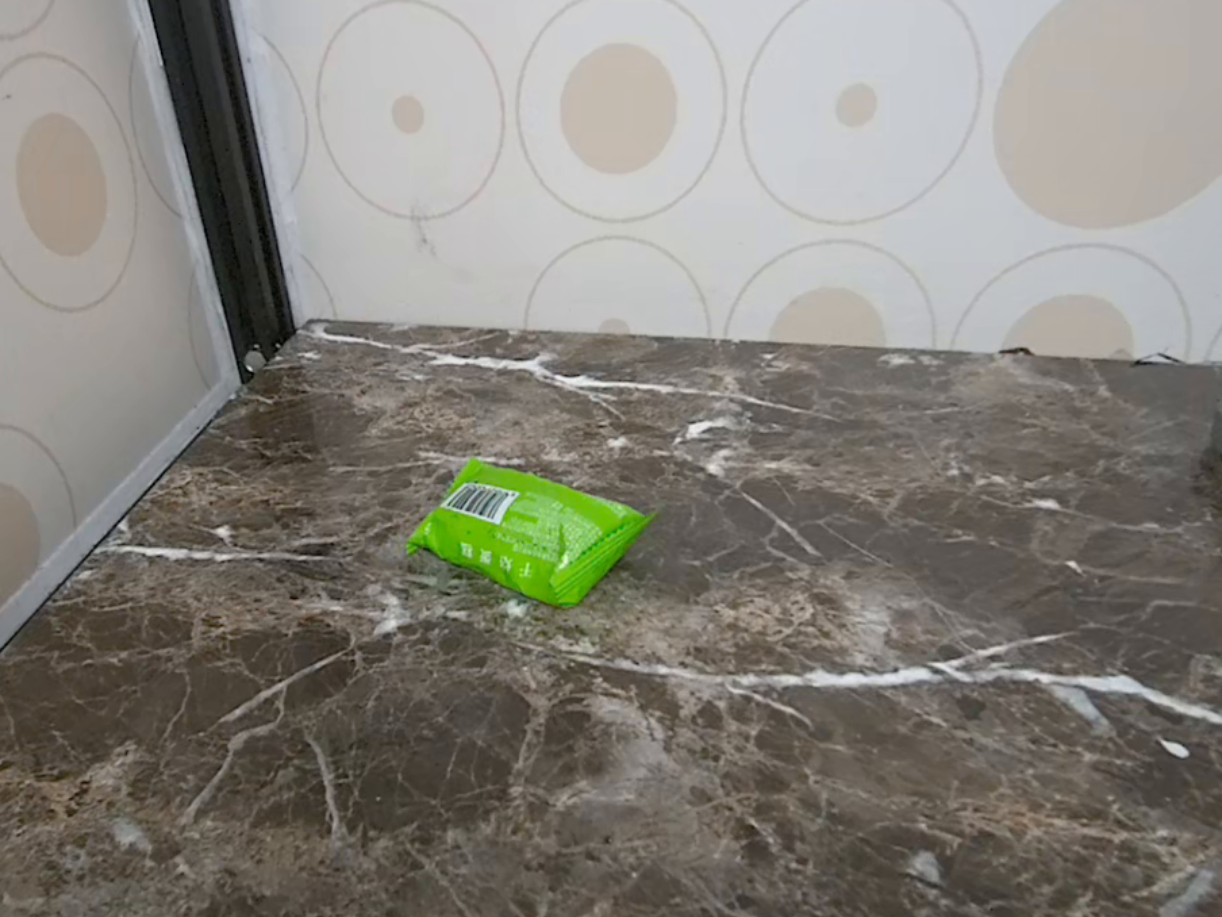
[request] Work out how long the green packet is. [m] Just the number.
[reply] 0.065
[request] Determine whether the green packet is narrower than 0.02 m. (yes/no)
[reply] no
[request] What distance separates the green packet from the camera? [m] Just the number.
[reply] 0.314
